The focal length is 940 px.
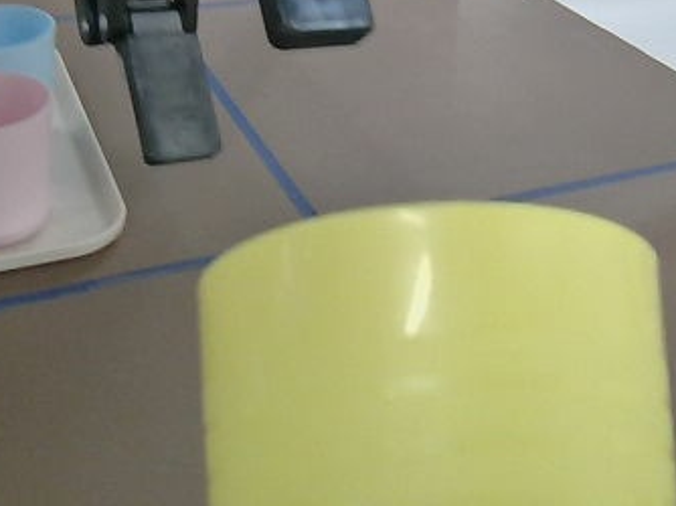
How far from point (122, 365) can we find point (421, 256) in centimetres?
39.2

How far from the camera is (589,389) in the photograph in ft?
0.354

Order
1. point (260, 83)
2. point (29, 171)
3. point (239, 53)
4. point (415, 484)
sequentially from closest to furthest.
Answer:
point (415, 484)
point (29, 171)
point (260, 83)
point (239, 53)

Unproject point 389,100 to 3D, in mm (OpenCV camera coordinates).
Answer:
(41, -122, 737)

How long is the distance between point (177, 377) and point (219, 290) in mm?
361

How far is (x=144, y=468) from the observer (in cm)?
42.4

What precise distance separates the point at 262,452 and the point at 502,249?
3.6cm

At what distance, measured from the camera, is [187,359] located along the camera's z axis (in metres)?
0.482

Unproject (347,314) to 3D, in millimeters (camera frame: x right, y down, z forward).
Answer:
(1, 7, 106)

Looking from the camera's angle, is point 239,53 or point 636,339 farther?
point 239,53

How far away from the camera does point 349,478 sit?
104 mm

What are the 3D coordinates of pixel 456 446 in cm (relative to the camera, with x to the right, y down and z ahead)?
(1.3, 2.1, 10.2)

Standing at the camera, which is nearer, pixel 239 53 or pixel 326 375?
pixel 326 375

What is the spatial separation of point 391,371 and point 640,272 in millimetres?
37

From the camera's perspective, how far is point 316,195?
617 millimetres

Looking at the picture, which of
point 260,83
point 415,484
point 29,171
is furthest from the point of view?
point 260,83

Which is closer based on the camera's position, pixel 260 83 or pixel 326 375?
pixel 326 375

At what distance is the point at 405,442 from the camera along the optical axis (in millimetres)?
103

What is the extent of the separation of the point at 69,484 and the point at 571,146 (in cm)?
43.7

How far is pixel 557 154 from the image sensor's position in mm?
680

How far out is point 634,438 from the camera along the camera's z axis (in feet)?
0.367

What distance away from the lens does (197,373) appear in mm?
474

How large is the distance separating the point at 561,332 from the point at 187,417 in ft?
1.189
